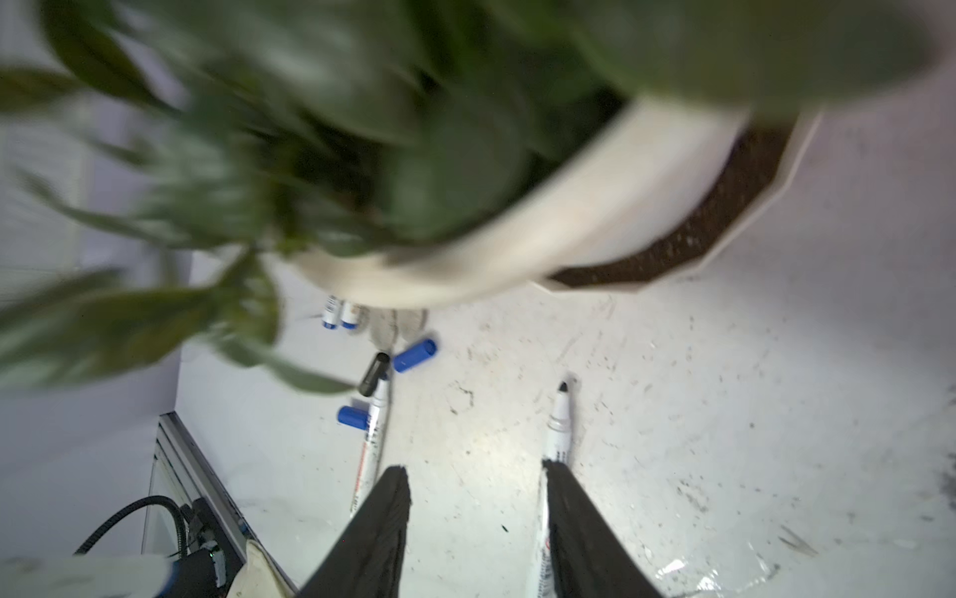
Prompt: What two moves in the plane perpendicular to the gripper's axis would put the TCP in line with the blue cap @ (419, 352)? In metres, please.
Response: left 0.035 m and down 0.060 m

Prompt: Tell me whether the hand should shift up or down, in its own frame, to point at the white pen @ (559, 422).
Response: down

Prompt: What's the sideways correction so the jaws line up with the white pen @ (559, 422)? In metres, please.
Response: right 0.051 m

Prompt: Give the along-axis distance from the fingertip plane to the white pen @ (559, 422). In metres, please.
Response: 0.076 m

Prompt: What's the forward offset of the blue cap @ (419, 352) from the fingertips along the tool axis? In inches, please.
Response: 5.4 in

